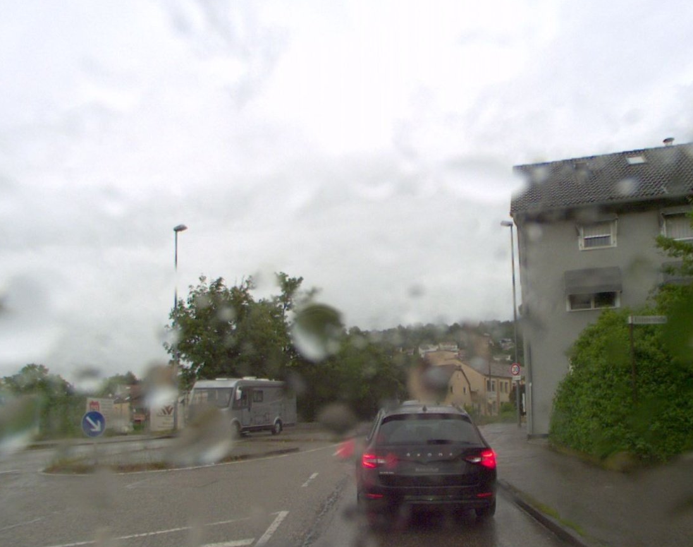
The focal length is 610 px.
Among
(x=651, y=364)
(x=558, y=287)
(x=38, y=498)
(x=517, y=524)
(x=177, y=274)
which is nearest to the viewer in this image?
(x=517, y=524)

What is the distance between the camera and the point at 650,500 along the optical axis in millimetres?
7536

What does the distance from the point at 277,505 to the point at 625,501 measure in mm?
4810

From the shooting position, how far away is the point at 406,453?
656 cm

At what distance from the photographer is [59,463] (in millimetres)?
13365

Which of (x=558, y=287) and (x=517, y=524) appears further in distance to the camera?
(x=558, y=287)

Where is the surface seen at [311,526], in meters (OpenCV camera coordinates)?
(-0.43, 3.03, 7.07)

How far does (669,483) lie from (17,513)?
9581 mm

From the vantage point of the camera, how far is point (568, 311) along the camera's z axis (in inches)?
796

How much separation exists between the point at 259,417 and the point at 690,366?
19.8 meters

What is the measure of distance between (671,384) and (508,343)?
18.4m

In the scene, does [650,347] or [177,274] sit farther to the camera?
[177,274]

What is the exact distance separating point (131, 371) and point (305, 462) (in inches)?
177

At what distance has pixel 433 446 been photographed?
658cm

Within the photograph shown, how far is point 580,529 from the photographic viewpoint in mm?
6099

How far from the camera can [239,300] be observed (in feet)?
109

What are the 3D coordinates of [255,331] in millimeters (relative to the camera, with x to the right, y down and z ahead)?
(-4874, 3237, 33465)

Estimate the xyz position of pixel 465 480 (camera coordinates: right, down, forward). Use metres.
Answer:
(1.32, 2.25, 6.45)

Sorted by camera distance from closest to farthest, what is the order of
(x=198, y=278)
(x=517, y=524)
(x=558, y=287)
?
(x=517, y=524)
(x=558, y=287)
(x=198, y=278)

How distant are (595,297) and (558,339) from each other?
1771mm

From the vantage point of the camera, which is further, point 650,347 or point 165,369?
point 165,369

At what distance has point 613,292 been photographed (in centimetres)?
1995

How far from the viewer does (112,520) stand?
7.41 m
